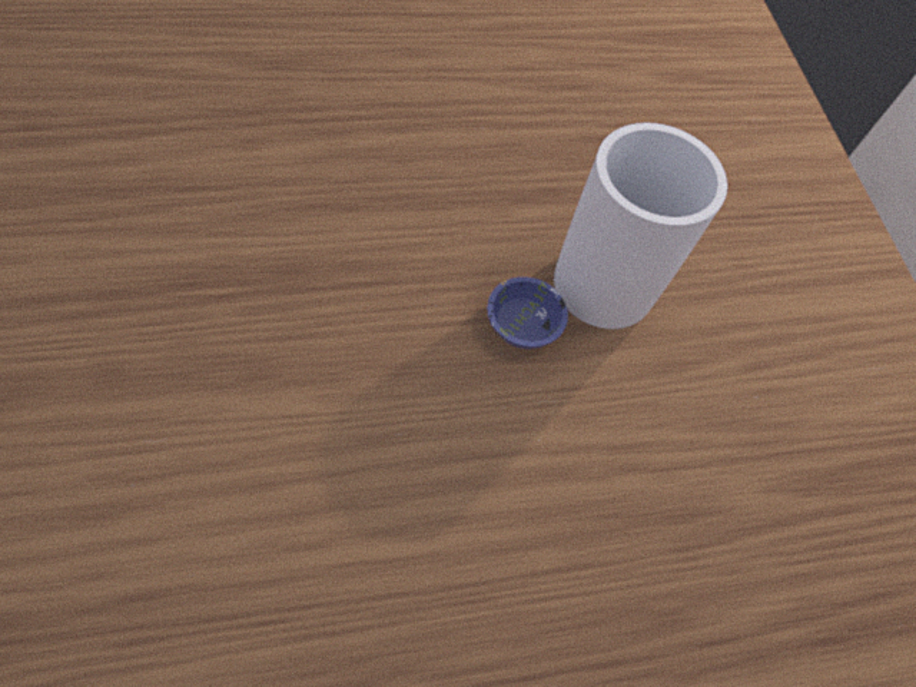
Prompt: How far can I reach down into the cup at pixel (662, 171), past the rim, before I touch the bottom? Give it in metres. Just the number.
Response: 0.106

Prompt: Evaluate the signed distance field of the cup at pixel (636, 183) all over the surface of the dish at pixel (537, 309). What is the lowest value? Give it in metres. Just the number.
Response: 0.007

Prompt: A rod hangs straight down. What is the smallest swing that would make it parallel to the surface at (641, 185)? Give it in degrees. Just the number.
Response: 0

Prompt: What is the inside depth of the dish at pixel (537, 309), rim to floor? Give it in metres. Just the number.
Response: 0.012

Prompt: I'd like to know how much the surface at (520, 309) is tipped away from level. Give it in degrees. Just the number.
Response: 0

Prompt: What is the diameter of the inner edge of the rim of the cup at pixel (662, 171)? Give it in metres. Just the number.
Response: 0.062

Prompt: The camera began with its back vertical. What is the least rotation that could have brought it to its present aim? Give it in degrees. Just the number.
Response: 60

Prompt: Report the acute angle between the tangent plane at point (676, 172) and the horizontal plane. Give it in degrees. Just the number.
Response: 90

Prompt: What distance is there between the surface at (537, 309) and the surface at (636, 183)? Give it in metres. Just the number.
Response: 0.098

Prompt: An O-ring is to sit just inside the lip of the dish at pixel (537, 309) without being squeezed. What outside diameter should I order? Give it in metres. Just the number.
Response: 0.043

